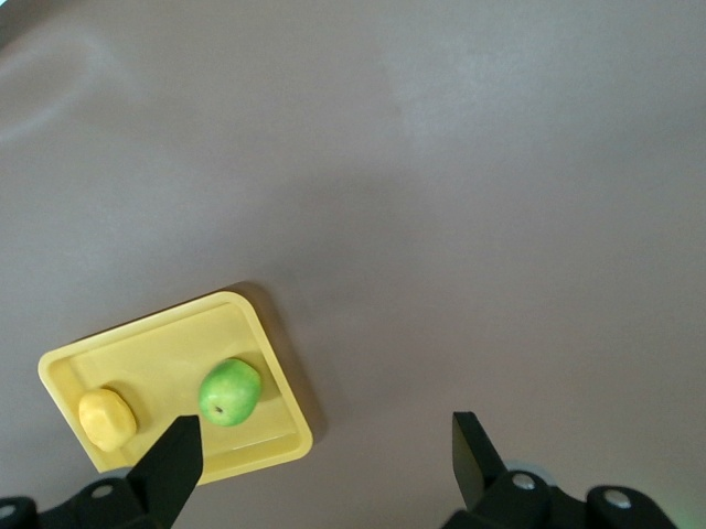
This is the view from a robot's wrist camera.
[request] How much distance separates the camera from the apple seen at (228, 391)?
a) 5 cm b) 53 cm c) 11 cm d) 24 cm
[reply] b
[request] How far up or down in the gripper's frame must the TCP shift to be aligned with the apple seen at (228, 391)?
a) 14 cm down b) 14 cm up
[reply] a
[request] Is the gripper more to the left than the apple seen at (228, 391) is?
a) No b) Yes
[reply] a
